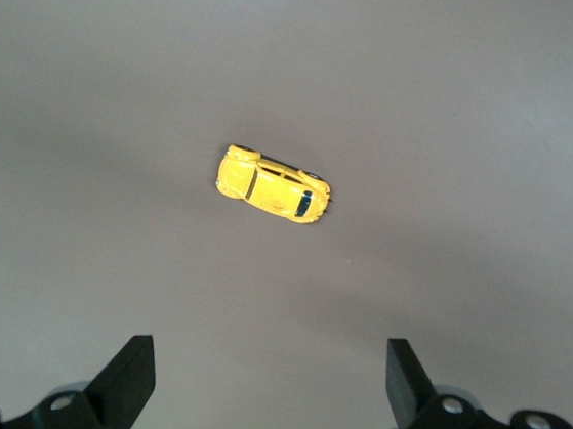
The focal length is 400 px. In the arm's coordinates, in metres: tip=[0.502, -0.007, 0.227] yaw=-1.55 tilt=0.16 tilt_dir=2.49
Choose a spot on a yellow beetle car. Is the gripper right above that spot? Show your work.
Yellow beetle car: at (291, 192)
Spot straight below the gripper: (308, 214)
Offset right in the image ≈ -0.015 m
Offset up in the image ≈ 0.020 m
Image right, in the arm's axes = (cos(yaw), sin(yaw)) = (cos(-1.55), sin(-1.55)) = (0.021, -1.000)
Image up, in the arm's axes = (-sin(yaw), cos(yaw)) = (1.000, 0.021)
Move = offset right × image right + offset up × image up = -0.015 × (0.021, -1.000) + 0.020 × (1.000, 0.021) = (0.020, 0.015) m
Target = tip + move = (0.502, -0.007) + (0.020, 0.015) = (0.522, 0.008) m
Distance to move = √(0.020² + 0.015²) = 0.025 m
Lined up (within 0.02 m)? 0.025 ≥ 0.02, so no
